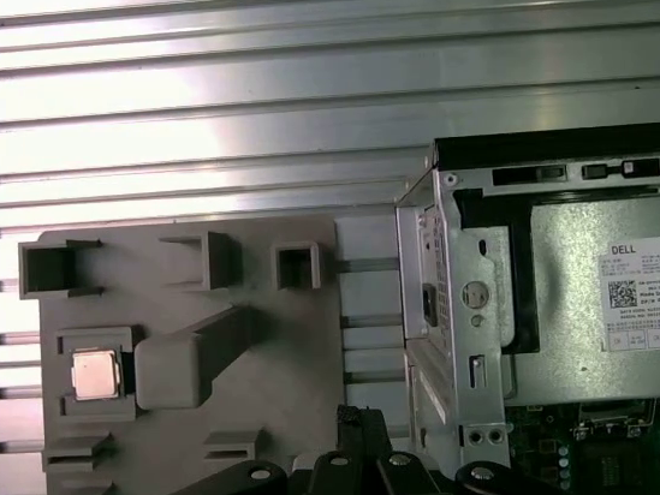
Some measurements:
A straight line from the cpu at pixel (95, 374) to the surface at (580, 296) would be 30.7 centimeters long.
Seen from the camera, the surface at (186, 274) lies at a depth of 34.2 centimeters.
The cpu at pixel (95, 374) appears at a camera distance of 33.0 centimeters.
